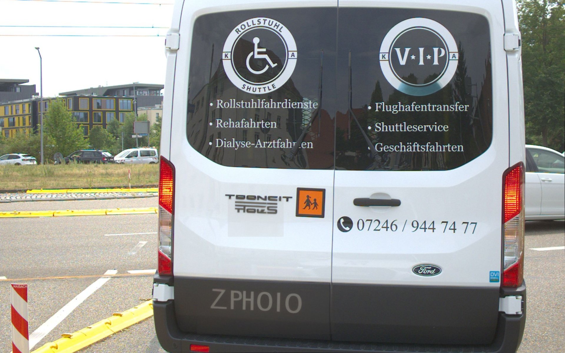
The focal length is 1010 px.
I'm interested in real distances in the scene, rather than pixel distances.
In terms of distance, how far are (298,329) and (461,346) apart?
842 mm

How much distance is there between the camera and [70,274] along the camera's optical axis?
11.7 metres

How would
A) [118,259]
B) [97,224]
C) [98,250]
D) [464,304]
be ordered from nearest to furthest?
[464,304]
[118,259]
[98,250]
[97,224]

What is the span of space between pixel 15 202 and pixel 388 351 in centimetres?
1955

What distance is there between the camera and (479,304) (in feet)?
16.4

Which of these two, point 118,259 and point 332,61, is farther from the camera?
point 118,259

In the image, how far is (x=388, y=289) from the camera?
500 centimetres

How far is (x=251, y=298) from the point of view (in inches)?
202

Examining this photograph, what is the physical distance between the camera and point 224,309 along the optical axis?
527 cm

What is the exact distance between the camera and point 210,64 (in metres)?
5.25

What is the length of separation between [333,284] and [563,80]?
63.4m

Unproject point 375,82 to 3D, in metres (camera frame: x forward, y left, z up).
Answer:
(5.00, -0.47, 0.45)

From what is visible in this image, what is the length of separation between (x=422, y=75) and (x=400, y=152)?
0.40 m

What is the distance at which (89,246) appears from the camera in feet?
47.5

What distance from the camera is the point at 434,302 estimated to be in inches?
195

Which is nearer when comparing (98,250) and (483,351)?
(483,351)

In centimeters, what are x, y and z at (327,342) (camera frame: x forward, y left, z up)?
(505, -24, -84)

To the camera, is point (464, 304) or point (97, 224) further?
point (97, 224)

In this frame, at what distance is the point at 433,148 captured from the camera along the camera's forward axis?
5.01 metres

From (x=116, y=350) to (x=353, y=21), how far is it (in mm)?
3543

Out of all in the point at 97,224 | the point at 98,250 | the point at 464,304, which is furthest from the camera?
the point at 97,224

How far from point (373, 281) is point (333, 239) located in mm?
298

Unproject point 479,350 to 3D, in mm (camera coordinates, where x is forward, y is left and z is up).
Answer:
(4987, -985, -873)
